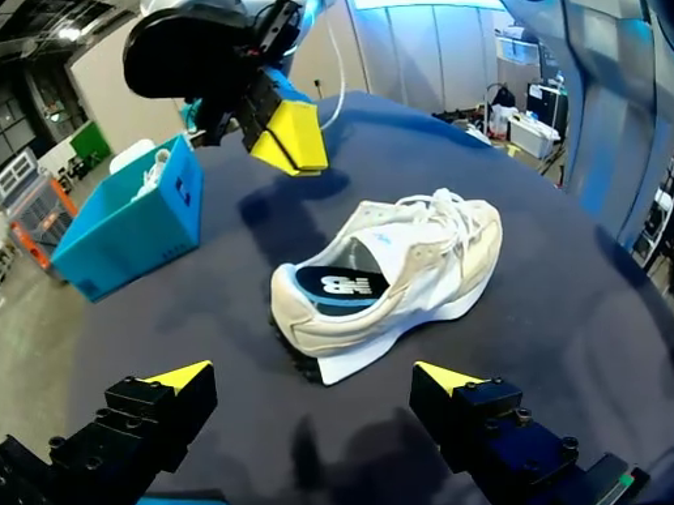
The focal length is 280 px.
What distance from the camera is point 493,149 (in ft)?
1.654

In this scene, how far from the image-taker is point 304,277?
22.0 centimetres

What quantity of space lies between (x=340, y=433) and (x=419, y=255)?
0.174 meters

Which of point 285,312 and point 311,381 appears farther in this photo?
point 311,381

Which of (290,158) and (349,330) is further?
(349,330)

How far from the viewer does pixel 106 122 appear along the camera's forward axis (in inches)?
64.63

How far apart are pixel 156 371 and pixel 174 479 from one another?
152mm

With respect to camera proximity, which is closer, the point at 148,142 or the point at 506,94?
the point at 148,142

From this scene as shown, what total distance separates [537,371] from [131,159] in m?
2.500

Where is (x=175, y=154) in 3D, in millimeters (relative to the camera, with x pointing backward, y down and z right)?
(-497, -217, -344)

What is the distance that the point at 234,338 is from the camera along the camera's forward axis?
0.308 metres

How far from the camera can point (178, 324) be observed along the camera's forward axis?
1.109ft

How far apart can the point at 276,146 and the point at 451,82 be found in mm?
2804

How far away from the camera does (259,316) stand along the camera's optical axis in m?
0.325

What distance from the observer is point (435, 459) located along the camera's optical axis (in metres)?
0.179

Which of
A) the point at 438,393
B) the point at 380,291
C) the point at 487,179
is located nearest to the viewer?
the point at 438,393

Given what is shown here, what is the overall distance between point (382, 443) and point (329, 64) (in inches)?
89.73

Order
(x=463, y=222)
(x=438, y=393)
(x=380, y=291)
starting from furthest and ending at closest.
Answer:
(x=463, y=222) → (x=380, y=291) → (x=438, y=393)

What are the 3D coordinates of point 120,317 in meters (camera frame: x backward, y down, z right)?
(-0.367, 0.113, -0.378)

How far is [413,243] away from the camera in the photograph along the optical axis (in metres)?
0.208

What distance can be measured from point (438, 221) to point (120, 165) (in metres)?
2.363

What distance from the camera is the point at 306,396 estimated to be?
0.808ft

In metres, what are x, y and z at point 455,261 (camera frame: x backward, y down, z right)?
(-0.238, 0.008, 0.109)
